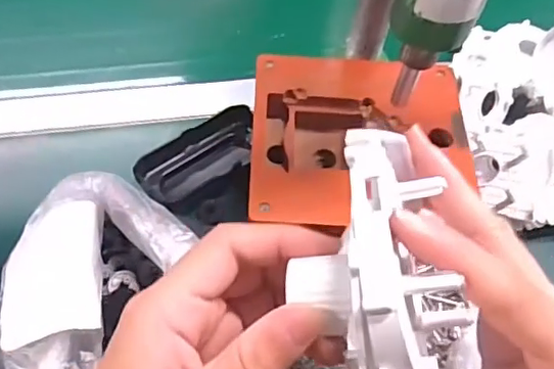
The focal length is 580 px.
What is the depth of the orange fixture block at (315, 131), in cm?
42.5
